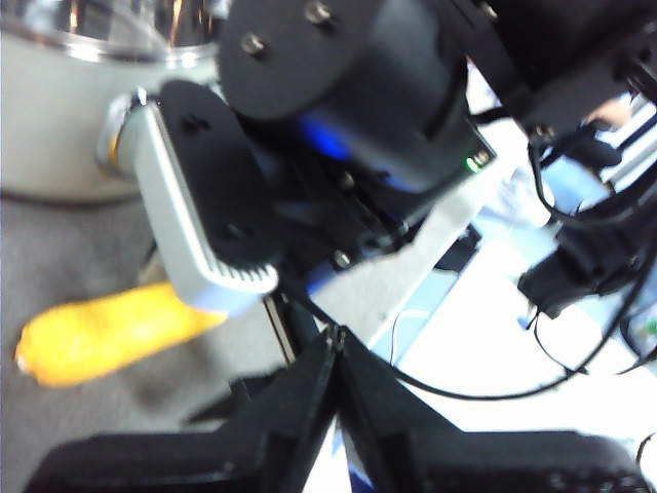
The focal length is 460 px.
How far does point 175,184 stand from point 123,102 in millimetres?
155

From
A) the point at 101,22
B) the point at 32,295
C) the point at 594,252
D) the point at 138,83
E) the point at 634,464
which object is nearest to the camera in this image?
the point at 634,464

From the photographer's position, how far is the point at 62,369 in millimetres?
249

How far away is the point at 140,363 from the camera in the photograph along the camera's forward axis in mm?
292

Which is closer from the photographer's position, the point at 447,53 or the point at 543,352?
the point at 447,53

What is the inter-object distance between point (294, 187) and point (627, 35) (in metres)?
0.103

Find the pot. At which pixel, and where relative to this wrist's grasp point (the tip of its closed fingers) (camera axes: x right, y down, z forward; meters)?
(62, 114), offset (-0.151, -0.102, 0.134)

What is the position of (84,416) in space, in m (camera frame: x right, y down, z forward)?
(-0.140, 0.094, 0.261)

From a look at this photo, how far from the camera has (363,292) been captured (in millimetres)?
422

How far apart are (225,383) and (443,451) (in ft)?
0.913

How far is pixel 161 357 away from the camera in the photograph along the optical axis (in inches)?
11.81

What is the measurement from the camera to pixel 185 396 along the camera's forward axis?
0.293 meters

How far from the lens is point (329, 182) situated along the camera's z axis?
0.536 feet

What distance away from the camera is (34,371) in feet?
0.820

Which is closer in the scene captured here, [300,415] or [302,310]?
[300,415]

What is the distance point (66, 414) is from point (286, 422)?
0.234 metres

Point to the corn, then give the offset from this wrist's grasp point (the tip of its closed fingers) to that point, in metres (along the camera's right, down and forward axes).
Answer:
[104,333], offset (-0.132, 0.019, 0.141)

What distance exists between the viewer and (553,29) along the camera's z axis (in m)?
0.114

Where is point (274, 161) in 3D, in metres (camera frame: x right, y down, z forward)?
(-0.021, -0.030, 0.162)
